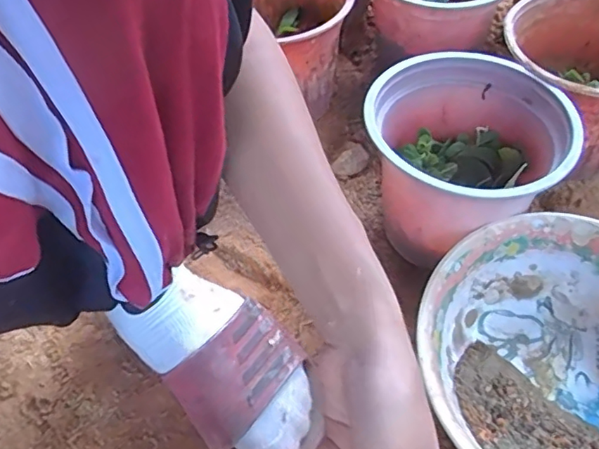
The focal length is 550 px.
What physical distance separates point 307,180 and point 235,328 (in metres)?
0.166

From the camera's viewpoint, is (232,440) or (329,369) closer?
(329,369)

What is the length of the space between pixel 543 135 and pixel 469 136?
7.0cm

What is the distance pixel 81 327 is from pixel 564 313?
1.421ft

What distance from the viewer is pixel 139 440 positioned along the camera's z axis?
440 millimetres

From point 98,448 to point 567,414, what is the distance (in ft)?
1.195

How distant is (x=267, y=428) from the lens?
1.335ft

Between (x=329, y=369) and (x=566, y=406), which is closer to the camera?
(x=329, y=369)

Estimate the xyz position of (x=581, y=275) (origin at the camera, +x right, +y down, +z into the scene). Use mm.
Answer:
(244, 44, 457)

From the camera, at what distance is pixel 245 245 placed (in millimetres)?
538

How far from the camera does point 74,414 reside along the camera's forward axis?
45.5cm

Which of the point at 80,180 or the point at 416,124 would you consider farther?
the point at 416,124

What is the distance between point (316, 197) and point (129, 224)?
0.367ft

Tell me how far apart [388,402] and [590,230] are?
0.269 m

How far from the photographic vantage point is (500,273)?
1.532ft

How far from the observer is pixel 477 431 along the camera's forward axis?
40.4 cm

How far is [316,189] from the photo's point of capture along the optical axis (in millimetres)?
311

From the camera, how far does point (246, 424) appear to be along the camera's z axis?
403 millimetres

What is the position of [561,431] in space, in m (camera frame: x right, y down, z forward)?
(0.202, 0.160, 0.413)

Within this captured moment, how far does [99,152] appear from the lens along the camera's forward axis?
0.195m

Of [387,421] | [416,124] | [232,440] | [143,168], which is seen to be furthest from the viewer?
[416,124]

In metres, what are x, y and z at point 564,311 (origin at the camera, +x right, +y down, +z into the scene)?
(0.238, 0.078, 0.475)

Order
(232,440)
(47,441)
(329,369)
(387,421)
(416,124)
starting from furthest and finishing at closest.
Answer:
(416,124) → (47,441) → (232,440) → (329,369) → (387,421)
